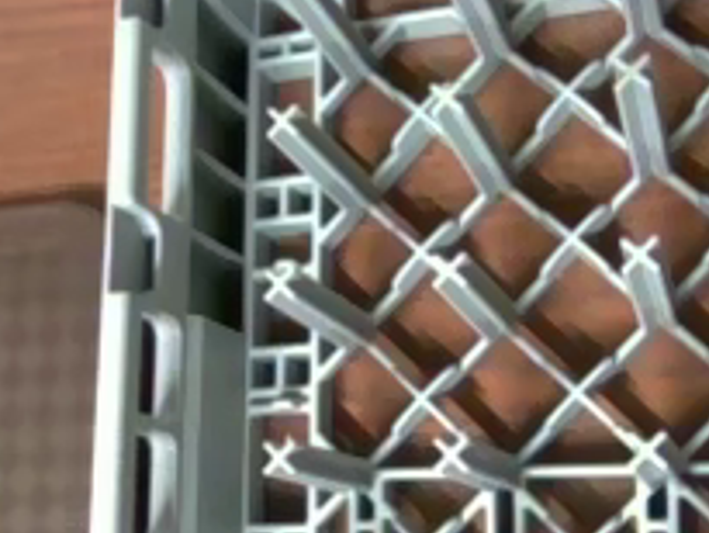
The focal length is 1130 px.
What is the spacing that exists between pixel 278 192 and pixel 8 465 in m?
0.164

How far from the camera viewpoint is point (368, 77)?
441mm

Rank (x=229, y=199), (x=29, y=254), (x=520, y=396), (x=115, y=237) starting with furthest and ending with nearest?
1. (x=29, y=254)
2. (x=229, y=199)
3. (x=520, y=396)
4. (x=115, y=237)

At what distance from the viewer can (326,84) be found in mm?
450

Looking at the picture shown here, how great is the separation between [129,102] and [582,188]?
6.38 inches

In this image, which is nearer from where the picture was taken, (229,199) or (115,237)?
(115,237)

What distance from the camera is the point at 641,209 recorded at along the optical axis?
40.1 cm

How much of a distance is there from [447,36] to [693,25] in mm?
88

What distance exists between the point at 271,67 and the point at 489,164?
0.104m

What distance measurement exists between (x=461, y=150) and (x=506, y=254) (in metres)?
0.045

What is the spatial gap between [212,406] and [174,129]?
99 millimetres

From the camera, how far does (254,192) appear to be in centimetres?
44.3

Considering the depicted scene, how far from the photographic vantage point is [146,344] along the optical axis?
0.377 meters

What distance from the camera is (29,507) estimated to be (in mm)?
455

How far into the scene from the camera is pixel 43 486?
45.6cm

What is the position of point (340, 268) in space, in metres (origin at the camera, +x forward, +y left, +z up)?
(0.435, 0.006, -0.001)

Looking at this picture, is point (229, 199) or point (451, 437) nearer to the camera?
point (451, 437)

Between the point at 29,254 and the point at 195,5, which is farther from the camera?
the point at 29,254

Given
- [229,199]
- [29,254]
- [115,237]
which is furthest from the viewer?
[29,254]

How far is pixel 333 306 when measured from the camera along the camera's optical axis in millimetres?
399

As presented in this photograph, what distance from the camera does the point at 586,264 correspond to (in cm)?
40.3

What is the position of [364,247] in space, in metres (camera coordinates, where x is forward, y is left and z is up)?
(0.433, -0.003, 0.007)

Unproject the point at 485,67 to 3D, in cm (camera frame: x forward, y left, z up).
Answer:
(42.6, -4.7, 7.2)
